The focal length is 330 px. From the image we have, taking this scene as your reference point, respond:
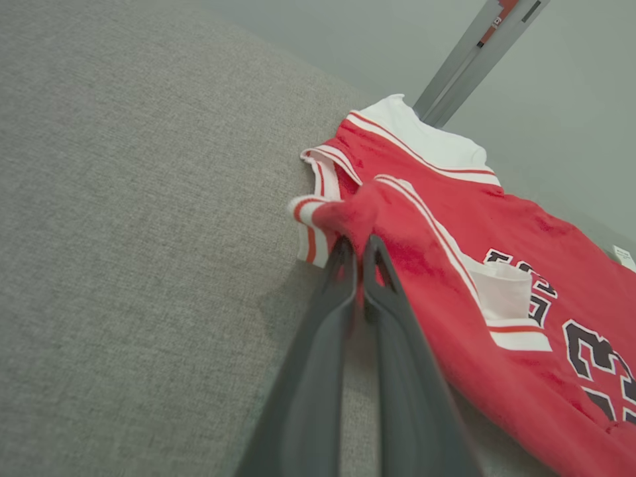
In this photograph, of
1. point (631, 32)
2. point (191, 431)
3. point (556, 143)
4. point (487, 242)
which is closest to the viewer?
point (191, 431)

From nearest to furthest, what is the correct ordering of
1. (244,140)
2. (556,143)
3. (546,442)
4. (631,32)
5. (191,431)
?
(191,431)
(546,442)
(244,140)
(631,32)
(556,143)

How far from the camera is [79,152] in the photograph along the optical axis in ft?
0.54

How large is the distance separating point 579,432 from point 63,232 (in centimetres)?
27.1

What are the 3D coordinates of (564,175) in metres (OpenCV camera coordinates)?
(0.547, -0.141, 0.659)

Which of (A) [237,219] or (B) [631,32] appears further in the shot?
(B) [631,32]

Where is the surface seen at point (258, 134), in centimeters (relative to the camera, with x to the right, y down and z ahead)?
(-4.0, -7.0, 21.7)

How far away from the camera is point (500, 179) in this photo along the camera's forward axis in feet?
1.09

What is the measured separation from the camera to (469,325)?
0.15 metres

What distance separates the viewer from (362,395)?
15.0 centimetres

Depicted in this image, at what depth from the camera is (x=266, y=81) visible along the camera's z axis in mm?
258

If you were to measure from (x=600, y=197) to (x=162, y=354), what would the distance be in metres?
0.92

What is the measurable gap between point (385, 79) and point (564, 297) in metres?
0.50

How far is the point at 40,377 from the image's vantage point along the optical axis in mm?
117

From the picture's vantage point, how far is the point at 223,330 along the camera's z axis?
14.5 centimetres

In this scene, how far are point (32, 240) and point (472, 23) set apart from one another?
2.049 feet

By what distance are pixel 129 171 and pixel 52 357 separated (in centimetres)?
9.0

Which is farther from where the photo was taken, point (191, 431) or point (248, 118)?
point (248, 118)

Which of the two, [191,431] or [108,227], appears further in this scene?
[108,227]

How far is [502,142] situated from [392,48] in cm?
29.9

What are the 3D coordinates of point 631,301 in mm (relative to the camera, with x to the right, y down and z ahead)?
(308, 63, 284)

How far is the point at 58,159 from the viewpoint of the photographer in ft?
0.52

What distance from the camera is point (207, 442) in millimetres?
124
